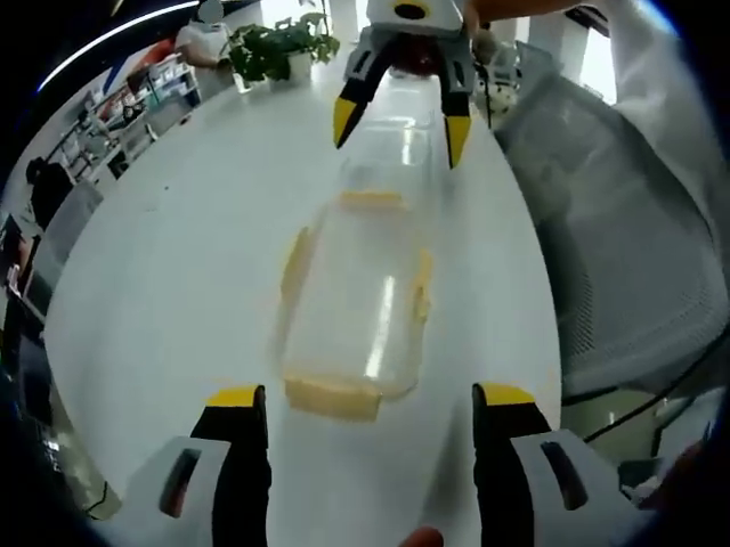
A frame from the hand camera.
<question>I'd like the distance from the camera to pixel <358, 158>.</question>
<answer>29.5 centimeters</answer>
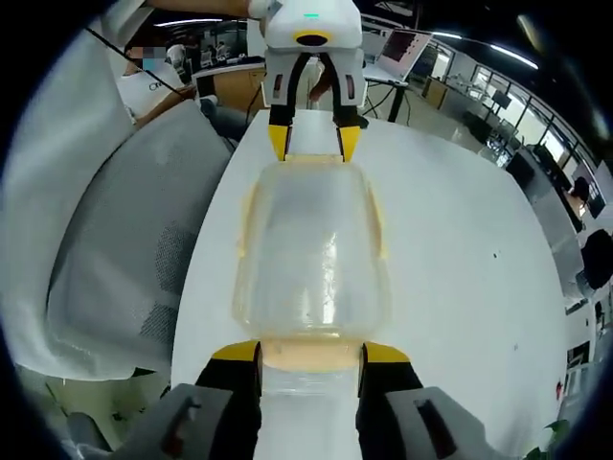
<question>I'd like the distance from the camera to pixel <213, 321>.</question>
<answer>22.4 centimeters</answer>
